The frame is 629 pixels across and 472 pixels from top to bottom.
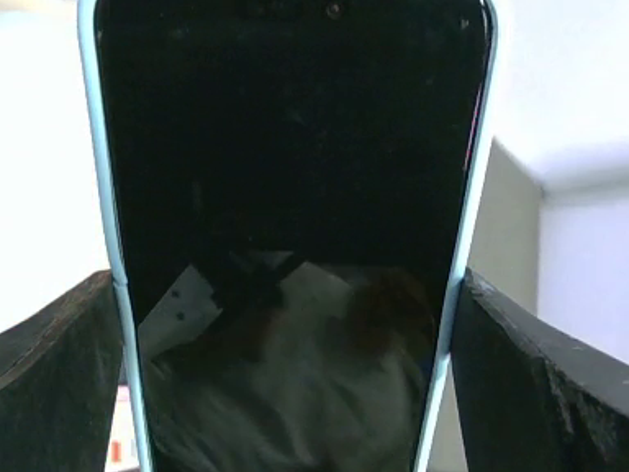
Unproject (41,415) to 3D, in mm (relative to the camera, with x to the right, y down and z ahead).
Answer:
(-40, 27, 94)

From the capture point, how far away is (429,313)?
13.9cm

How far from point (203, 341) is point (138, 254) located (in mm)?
26

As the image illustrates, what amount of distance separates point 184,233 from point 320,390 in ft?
0.166

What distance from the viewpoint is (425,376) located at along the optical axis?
147 millimetres

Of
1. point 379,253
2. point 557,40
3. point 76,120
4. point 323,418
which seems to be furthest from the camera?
point 557,40

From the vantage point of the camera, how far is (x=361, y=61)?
110mm

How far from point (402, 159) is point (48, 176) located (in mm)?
340

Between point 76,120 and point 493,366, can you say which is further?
point 76,120

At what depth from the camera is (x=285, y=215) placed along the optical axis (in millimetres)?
127

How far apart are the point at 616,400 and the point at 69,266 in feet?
1.253

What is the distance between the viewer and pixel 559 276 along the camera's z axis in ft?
3.414

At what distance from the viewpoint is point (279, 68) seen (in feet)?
0.363

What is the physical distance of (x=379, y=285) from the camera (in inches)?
5.34

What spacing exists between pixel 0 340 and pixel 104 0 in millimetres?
58

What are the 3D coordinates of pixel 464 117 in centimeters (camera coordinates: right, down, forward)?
(2.7, -2.1, 11.5)

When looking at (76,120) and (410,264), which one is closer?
(410,264)

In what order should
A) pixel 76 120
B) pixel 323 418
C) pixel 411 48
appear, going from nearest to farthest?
pixel 411 48, pixel 323 418, pixel 76 120

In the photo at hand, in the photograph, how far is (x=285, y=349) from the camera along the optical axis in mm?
145

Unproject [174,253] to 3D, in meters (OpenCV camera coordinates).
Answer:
(-0.029, 0.003, 0.131)

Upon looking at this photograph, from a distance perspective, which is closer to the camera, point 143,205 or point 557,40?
point 143,205

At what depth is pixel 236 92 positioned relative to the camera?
113 millimetres
